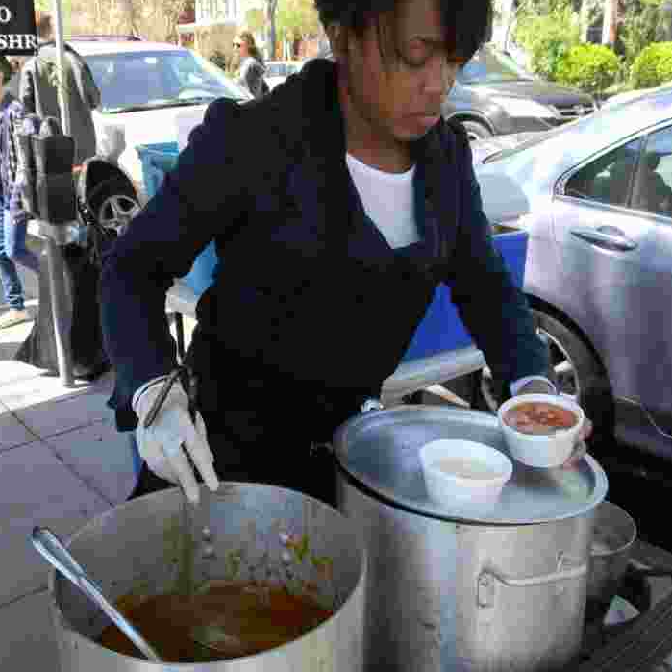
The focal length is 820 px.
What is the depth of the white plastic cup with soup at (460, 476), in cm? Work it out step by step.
Edges: (421, 470), (513, 470)
True size ≈ 12.4 cm
Apparent size = 513 − 421 = 92 px
Distance = focal length × true size / apparent size = 820 × 12.4 / 92 = 110.5 cm
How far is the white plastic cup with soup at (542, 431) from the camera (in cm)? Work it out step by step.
Edges: (498, 422), (586, 422)
True size ≈ 13.3 cm
Apparent size = 586 − 498 = 88 px
Distance = focal length × true size / apparent size = 820 × 13.3 / 88 = 123.9 cm
